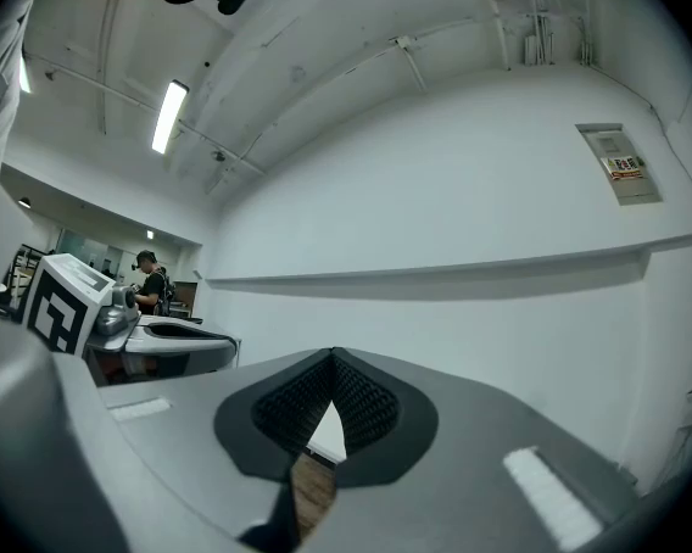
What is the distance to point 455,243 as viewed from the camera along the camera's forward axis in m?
0.779

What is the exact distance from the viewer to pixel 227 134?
1.708 meters

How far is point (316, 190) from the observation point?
4.763ft

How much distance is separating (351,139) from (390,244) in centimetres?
110.7

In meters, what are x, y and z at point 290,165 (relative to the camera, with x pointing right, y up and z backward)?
(-0.644, 1.303, -1.864)

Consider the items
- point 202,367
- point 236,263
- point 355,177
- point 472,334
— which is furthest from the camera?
point 236,263

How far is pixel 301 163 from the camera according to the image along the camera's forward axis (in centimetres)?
171.9

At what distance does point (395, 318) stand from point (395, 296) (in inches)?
4.95

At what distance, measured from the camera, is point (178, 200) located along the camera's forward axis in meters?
2.431

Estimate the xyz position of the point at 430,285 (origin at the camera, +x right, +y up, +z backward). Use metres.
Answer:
(0.457, -0.054, -0.953)

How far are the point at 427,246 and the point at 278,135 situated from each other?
199.6 cm

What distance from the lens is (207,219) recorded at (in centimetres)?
293.6

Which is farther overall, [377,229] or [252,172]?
[252,172]

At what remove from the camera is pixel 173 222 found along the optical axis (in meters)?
2.397

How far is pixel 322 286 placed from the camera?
1382 millimetres

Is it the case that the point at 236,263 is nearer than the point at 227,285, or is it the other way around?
the point at 236,263

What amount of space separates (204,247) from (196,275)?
0.550 meters

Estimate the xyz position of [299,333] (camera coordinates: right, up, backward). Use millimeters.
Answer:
(-369, -455, -1413)

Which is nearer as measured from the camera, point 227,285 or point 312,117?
point 312,117

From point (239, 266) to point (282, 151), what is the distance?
150.8cm

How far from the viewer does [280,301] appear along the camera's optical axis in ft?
5.341

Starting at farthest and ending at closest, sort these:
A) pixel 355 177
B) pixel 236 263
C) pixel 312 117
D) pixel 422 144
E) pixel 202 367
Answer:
pixel 236 263 → pixel 312 117 → pixel 355 177 → pixel 422 144 → pixel 202 367

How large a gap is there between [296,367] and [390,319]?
101.2 centimetres
